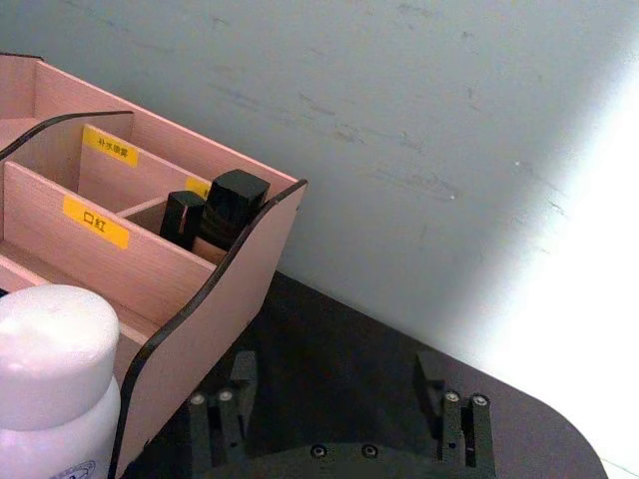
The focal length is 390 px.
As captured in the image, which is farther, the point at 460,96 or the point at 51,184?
the point at 460,96

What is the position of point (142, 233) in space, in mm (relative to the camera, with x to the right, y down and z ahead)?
(-104, -4, 234)

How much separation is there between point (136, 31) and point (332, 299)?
35.5 centimetres

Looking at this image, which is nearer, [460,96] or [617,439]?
[460,96]

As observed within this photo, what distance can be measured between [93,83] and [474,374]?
1.740 ft

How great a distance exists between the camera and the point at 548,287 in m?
0.385

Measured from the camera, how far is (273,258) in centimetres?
32.6

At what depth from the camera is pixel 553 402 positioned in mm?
425

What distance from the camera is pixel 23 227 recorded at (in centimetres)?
26.2

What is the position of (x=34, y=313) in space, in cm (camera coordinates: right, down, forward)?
(-7.8, 2.1, 10.8)

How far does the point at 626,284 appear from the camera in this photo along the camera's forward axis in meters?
0.365

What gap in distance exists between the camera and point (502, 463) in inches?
12.68

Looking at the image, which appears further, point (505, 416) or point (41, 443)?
point (505, 416)

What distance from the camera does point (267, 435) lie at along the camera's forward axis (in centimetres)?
26.6

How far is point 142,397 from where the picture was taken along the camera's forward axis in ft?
0.623

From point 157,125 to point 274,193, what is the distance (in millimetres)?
119

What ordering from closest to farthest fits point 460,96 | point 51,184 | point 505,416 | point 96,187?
point 51,184, point 96,187, point 460,96, point 505,416

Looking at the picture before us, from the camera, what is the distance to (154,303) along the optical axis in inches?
9.82

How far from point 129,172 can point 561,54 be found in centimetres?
35.6

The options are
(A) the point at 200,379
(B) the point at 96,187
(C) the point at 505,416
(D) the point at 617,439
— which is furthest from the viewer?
(D) the point at 617,439

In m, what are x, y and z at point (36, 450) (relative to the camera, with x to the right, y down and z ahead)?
(-0.079, 0.059, 0.110)

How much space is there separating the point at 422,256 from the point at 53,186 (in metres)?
0.325

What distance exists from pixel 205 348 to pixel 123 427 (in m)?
0.076
